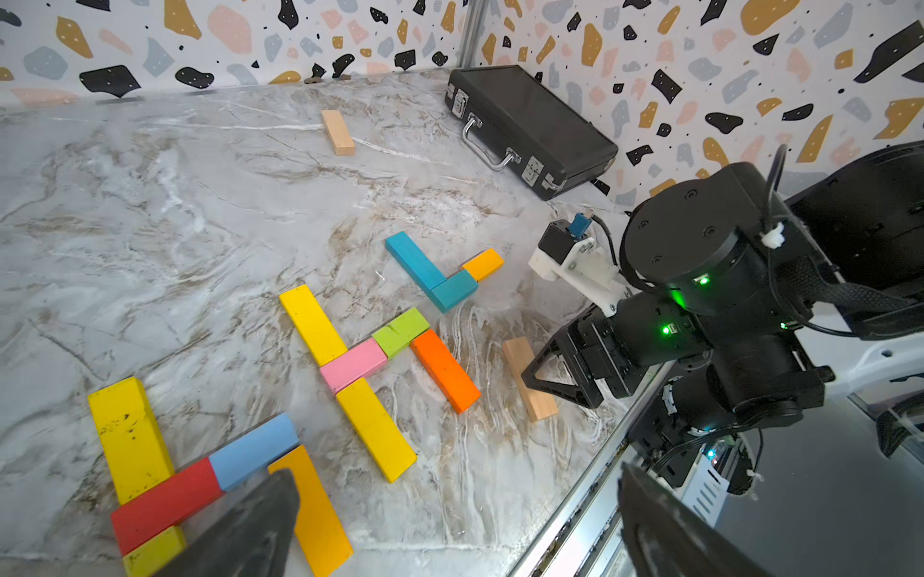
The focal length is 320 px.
Prompt: am i left of the short green block located at (399, 331)
Response: nope

Prompt: Gripper needs to go left or right to reach the long amber block located at (313, 509)?
Response: Confirmed: left.

Prompt: In the wrist view, how should the gripper be shifted to sit in line with the short yellow block located at (152, 552)?
Response: 20.8 cm to the left and 15.5 cm down.

Prompt: How much left-right adjustment before the fingers are lined up with the long orange block located at (444, 370)?
Response: 1.2 cm to the left.

Prompt: Is the robot's tool lined up with the long teal block located at (412, 260), allowing 5 cm of error?
Response: nope

Prompt: tcp to the short yellow block located at (152, 552) along the approach axis, how far
Response: About 6.1 cm, forward only.

Prompt: How far should the hand move laterally to line up with the red block located at (165, 504)?
Response: Should be 21.0 cm to the left.

Prompt: Sideways, where's the short teal block located at (454, 291) compared to the fingertips?
Response: Best guess: 0.3 cm to the left.

